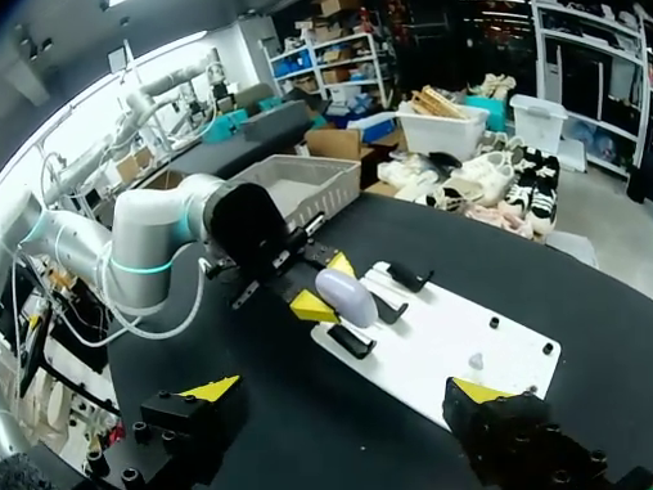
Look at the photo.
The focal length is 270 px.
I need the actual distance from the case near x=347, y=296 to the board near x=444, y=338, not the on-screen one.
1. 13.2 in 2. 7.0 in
2
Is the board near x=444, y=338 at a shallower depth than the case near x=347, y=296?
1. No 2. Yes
1
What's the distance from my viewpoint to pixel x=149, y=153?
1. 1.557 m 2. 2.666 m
2
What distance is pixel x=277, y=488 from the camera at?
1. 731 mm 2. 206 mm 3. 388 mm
2
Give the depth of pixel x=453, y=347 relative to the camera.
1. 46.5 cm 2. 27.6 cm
2
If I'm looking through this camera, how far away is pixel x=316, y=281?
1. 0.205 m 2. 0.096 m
1
